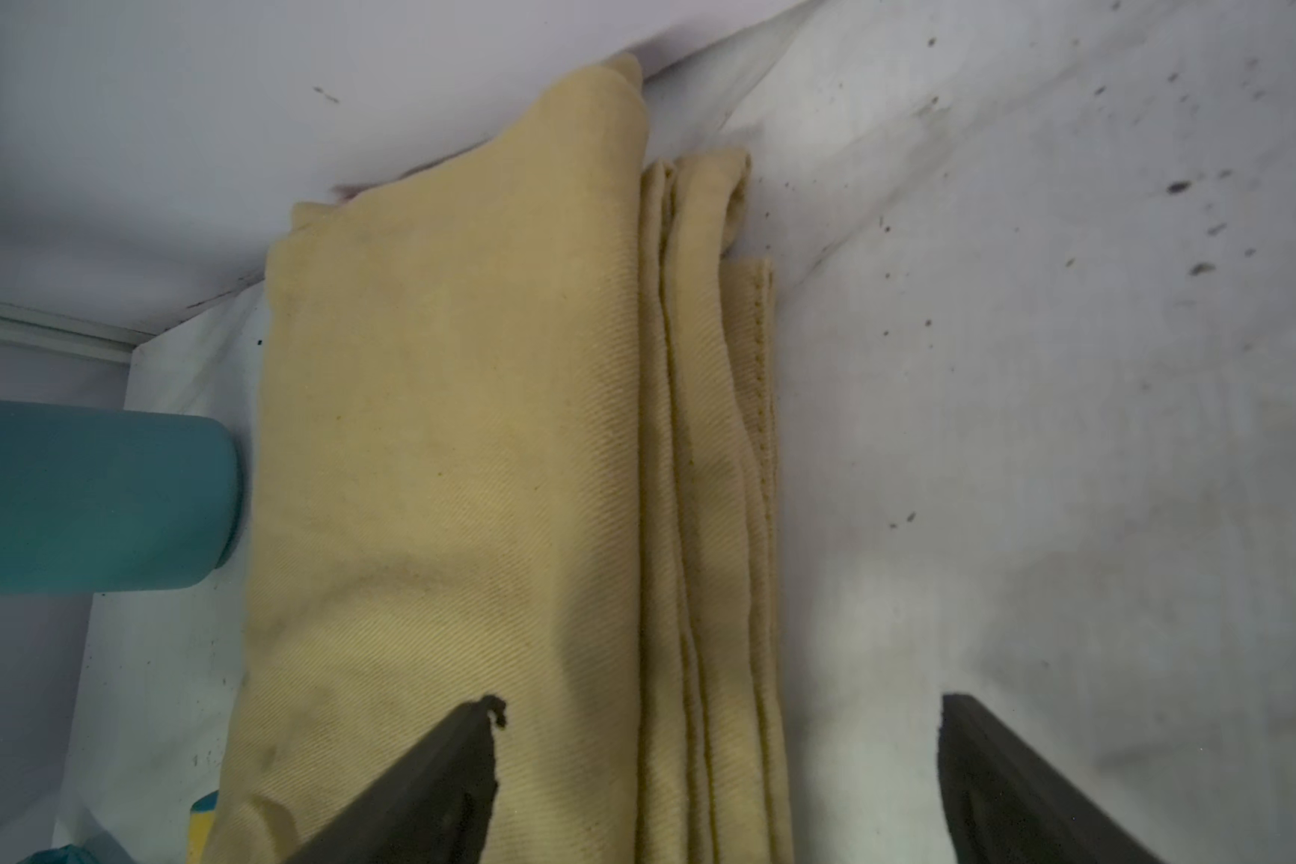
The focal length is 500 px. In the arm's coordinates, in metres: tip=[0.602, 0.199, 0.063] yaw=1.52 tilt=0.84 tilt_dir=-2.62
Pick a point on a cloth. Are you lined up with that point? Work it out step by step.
Cloth: at (466, 466)
Where the gripper would land if it went straight down: (781, 693)
Gap right in the picture ≈ -0.087 m
Gap up in the picture ≈ 0.055 m
Picture right, in the arm's axes = (cos(yaw), sin(yaw)) = (cos(1.52), sin(1.52)) = (0.051, 0.999)
Picture up, in the arm's axes = (-sin(yaw), cos(yaw)) = (-0.999, 0.051)
Move = gap right × picture right + gap up × picture up = -0.087 × (0.051, 0.999) + 0.055 × (-0.999, 0.051) = (-0.059, -0.084) m
New position = tip + move = (0.602, 0.199) + (-0.059, -0.084) = (0.543, 0.115) m
Distance to move = √((-0.059)² + (-0.084)²) = 0.103 m
Lined up (within 0.02 m)? 0.103 ≥ 0.02, so no
